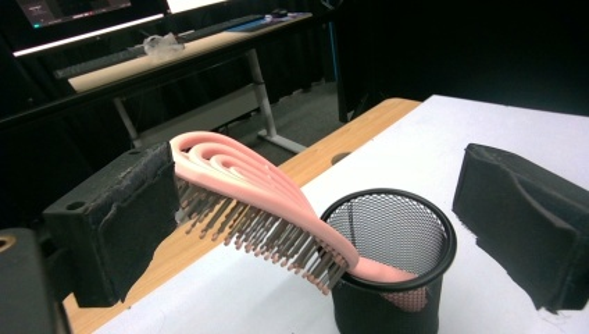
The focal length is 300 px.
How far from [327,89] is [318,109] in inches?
15.12

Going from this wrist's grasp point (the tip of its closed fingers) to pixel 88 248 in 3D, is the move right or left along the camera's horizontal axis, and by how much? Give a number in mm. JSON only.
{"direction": "left", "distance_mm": 52}

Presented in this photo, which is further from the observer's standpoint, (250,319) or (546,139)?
(546,139)

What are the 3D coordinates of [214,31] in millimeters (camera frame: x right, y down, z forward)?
(-365, -621, 1374)

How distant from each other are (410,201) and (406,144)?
261 millimetres

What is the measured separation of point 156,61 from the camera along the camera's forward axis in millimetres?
1067

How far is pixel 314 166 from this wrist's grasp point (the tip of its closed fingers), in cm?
38.7

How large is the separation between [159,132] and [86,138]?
32.3 centimetres

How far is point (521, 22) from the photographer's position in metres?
0.853

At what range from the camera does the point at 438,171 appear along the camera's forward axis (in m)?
0.396

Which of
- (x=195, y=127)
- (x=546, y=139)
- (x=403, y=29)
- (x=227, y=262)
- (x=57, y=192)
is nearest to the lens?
(x=227, y=262)

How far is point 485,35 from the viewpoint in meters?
0.949

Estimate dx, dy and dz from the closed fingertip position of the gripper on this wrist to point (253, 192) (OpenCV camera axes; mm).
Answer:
(-27, 8, 12)

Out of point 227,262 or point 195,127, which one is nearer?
point 227,262

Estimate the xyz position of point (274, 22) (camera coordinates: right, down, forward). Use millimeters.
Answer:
(-86, -614, 1281)

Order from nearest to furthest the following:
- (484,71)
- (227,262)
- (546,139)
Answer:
1. (227,262)
2. (546,139)
3. (484,71)

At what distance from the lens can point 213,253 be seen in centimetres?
35.0

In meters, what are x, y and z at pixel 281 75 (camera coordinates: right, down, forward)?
(-0.103, -0.713, 2.356)

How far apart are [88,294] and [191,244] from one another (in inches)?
13.75

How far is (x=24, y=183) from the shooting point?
4.291 feet

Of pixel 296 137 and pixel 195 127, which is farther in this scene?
pixel 296 137

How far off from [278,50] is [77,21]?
52.36 inches

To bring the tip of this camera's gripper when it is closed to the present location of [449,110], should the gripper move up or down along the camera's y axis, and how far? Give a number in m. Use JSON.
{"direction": "up", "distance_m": 0.101}

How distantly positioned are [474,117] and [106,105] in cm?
145.8

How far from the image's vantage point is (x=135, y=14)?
131.9 centimetres

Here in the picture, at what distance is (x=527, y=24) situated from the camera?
2.765 ft

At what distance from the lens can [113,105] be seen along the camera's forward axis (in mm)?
1378
